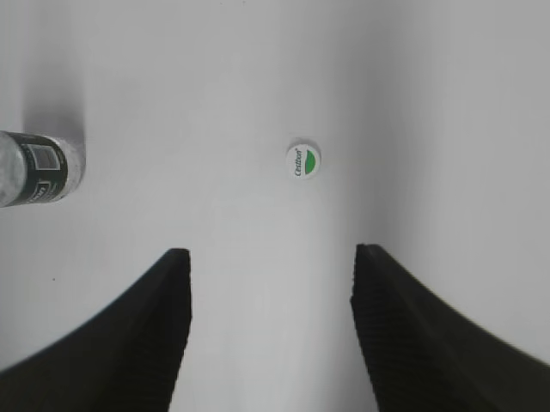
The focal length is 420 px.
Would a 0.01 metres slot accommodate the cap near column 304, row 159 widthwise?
no

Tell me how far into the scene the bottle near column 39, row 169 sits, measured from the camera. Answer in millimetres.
329 millimetres

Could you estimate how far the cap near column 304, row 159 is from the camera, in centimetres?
36.5 centimetres

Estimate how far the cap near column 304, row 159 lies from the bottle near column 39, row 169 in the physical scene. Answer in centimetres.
21.1 centimetres

